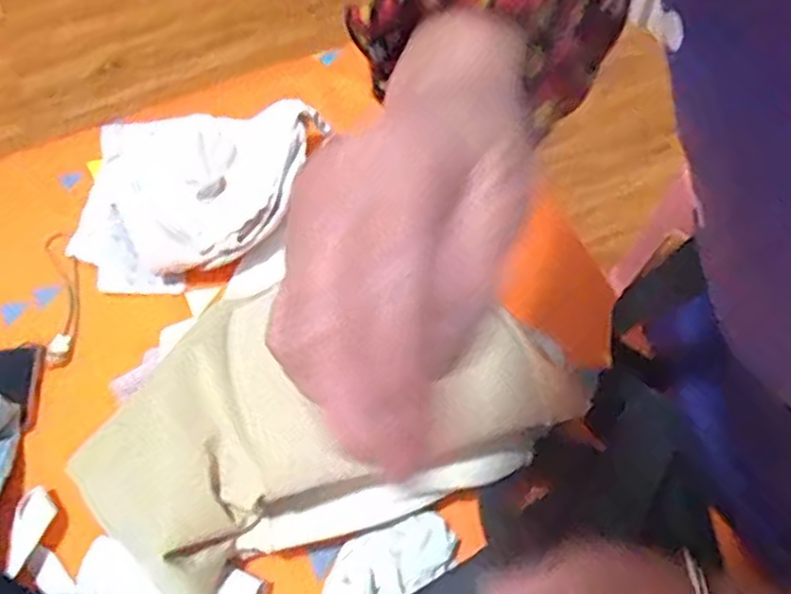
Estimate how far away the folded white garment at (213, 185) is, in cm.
64.2
